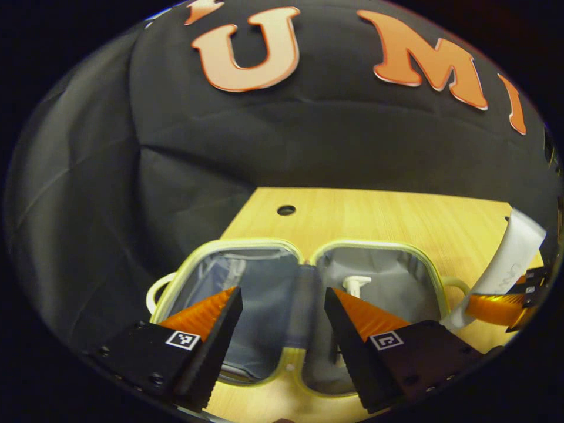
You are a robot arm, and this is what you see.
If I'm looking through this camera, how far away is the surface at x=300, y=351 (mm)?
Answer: Somewhere near 165 mm.
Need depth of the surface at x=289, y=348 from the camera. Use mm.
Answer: Roughly 171 mm from the viewpoint.
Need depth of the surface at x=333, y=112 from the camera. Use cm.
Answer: Somewhere near 40.3 cm.
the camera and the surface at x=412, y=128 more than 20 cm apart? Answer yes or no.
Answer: Yes
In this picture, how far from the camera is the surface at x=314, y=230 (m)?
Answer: The camera is 0.469 m from the surface at x=314, y=230.
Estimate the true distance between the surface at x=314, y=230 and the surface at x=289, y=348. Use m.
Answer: Around 0.336 m.
